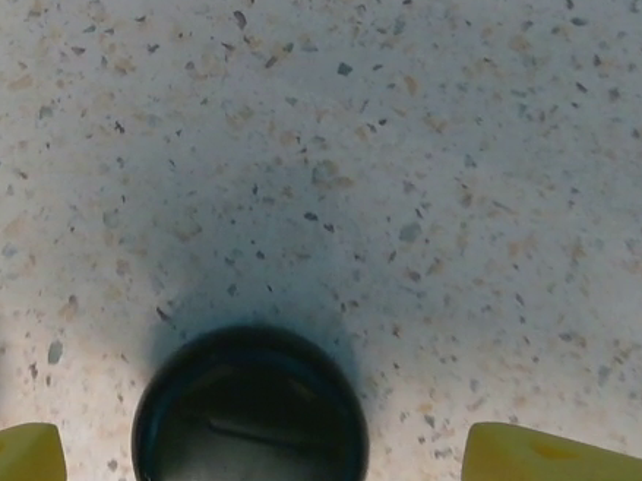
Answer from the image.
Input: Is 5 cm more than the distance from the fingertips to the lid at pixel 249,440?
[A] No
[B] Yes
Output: [B]
